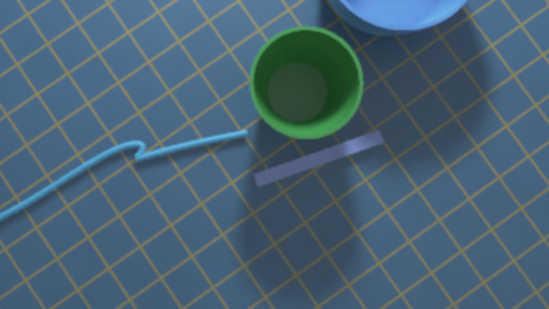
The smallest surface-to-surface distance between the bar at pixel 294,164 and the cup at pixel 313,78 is 0.02 m.
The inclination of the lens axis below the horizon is 86 degrees.
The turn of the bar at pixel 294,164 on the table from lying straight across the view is 20 degrees.
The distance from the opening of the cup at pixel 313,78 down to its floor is 0.07 m.
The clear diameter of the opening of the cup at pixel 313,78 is 0.08 m.
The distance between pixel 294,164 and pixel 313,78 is 0.08 m.
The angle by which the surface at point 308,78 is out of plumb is 89 degrees.
